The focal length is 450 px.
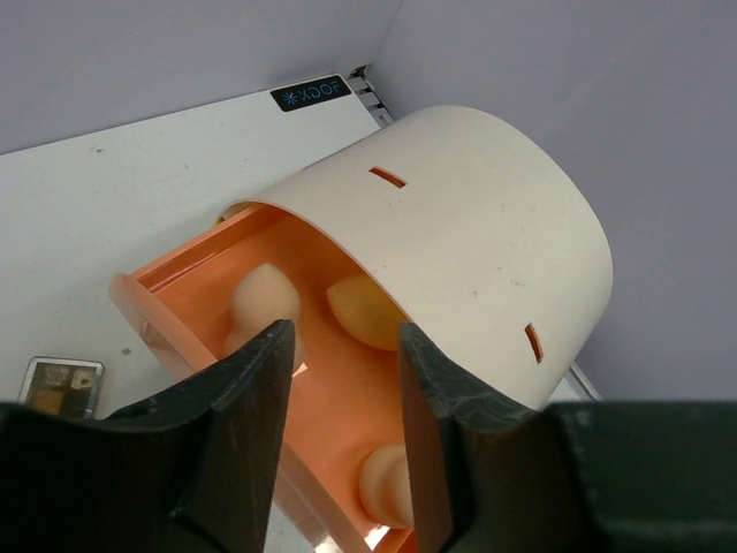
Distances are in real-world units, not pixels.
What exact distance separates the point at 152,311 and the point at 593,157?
18.38 inches

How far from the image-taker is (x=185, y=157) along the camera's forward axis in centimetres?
47.1

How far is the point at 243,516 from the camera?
0.090 metres

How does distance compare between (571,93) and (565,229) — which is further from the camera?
(571,93)

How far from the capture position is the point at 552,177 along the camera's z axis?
0.272 m

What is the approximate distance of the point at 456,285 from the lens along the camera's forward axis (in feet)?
0.695

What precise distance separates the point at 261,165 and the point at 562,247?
1.148 ft

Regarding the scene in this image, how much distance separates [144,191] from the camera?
440mm

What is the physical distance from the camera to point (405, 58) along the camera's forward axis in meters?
0.603

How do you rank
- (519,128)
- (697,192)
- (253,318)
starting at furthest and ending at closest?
(519,128) → (697,192) → (253,318)

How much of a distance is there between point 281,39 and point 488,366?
1.473 feet

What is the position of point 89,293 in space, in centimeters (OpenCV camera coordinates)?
(-23.3, 1.0, 38.6)

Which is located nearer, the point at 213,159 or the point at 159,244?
the point at 159,244

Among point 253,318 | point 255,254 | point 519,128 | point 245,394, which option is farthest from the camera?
point 519,128

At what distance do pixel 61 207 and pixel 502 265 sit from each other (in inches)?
15.35

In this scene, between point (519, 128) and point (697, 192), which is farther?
point (519, 128)

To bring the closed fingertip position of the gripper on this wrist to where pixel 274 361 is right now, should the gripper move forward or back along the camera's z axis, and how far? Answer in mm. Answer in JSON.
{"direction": "back", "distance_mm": 30}

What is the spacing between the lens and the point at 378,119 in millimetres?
623

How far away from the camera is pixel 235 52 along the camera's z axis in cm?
47.4

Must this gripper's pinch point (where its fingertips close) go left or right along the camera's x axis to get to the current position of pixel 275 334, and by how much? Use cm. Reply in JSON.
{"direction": "left", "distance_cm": 1.8}

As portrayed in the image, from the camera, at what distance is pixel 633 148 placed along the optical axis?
0.445 metres

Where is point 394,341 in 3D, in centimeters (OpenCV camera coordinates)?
(1.8, 3.2, 23.9)

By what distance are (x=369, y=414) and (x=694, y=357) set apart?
437mm

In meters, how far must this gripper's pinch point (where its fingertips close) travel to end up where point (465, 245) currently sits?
0.100

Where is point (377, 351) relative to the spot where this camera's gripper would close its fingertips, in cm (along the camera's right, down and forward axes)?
(1.5, 2.3, 10.7)

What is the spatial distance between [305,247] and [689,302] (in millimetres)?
427

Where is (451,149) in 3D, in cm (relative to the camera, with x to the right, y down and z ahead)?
(5.4, -7.7, 26.5)
